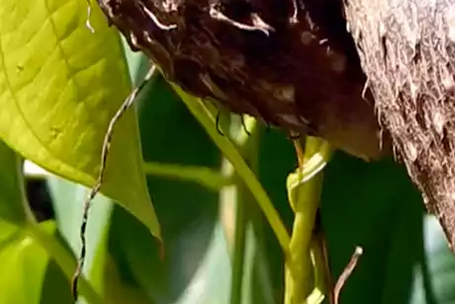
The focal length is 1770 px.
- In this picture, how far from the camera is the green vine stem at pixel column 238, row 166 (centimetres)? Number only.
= 37.8
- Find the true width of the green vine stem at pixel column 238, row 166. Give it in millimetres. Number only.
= 3
